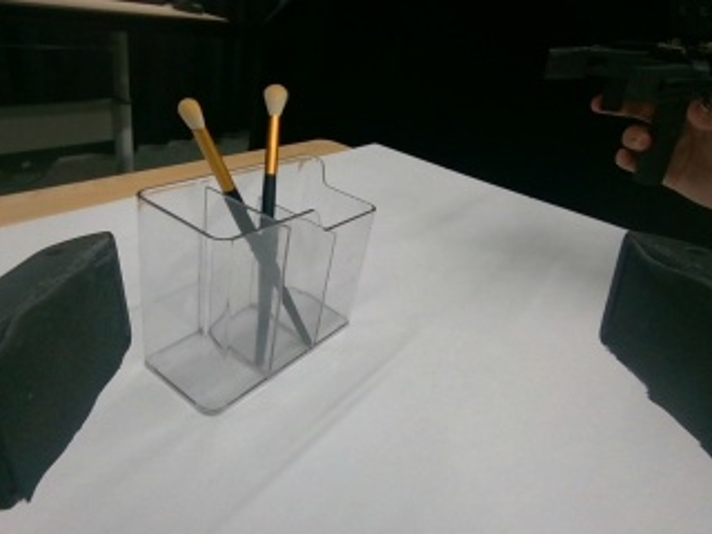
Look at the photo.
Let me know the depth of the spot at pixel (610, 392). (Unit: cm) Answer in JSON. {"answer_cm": 32.3}
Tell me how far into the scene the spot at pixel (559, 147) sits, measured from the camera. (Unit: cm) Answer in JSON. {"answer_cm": 97.4}
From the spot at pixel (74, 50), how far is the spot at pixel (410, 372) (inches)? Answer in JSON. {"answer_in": 80.5}
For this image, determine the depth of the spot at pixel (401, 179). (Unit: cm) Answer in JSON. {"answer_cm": 65.1}
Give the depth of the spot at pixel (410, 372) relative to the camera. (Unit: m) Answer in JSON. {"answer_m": 0.302}
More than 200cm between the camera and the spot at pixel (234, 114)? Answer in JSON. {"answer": true}
